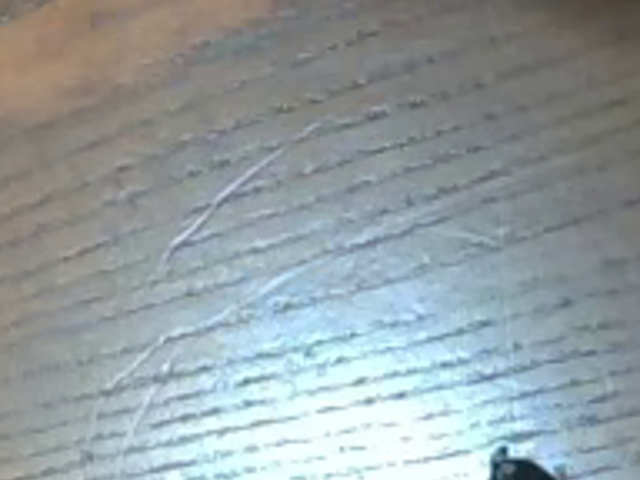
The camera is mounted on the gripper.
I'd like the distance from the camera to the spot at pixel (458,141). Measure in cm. 15.8 cm
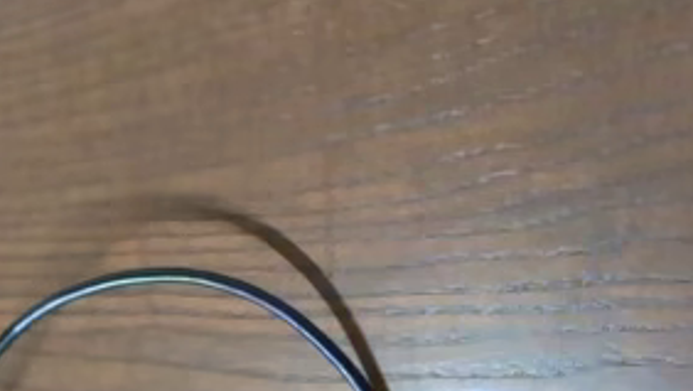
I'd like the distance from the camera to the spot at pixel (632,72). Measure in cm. 19.5 cm
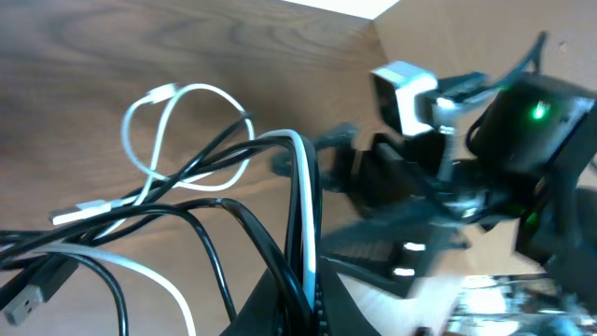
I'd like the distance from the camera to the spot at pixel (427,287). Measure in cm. 69.4 cm
